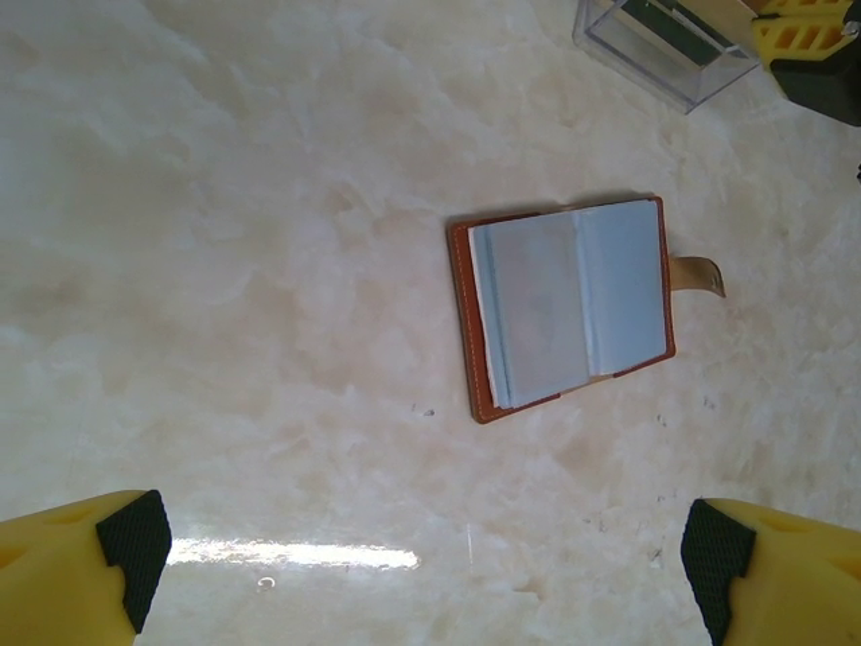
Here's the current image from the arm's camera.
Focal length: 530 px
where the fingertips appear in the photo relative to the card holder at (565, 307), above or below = below
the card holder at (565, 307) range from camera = 287 millimeters
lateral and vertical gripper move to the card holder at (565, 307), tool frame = 76 millimeters to the right, 44 millimeters down
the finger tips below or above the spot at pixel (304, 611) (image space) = above
